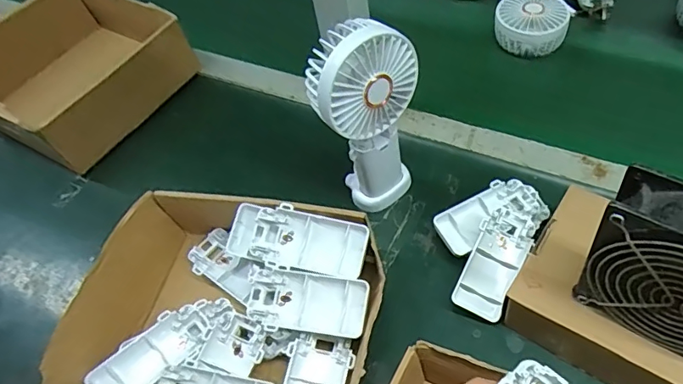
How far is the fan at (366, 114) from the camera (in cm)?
43.7
